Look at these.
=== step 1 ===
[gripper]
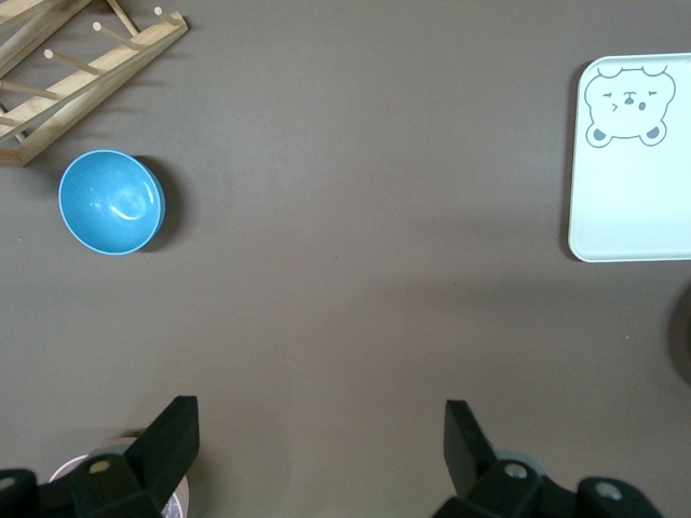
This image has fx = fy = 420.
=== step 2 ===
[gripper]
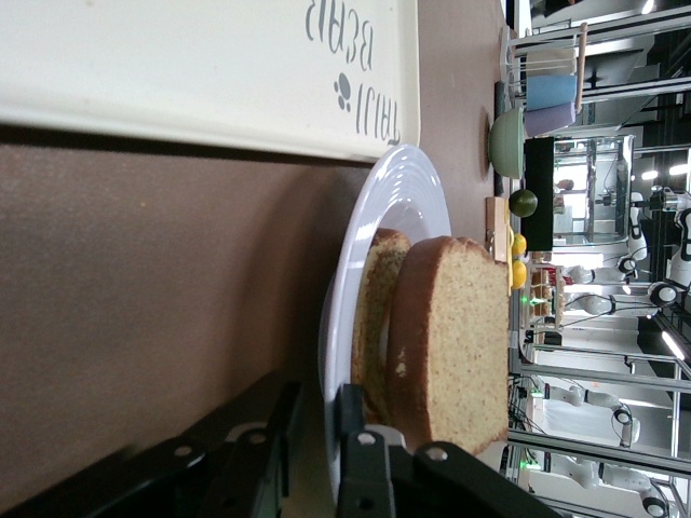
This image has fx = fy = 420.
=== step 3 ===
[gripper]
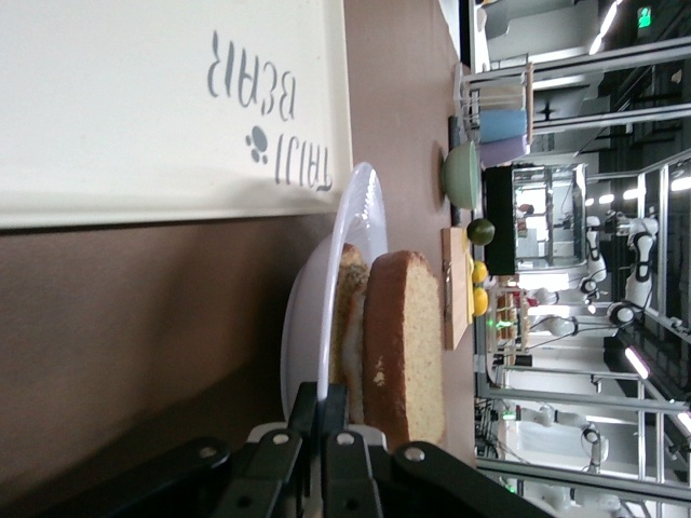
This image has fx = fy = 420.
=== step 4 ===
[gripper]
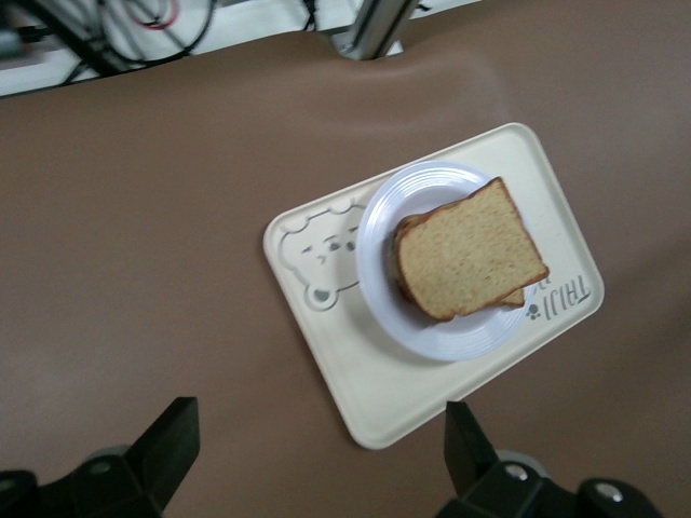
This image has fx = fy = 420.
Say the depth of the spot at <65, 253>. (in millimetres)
384 mm
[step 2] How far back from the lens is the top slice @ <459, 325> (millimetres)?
198 mm
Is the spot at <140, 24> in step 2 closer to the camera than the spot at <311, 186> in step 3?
yes
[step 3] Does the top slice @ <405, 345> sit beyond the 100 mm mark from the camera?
yes
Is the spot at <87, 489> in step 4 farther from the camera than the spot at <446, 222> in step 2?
no
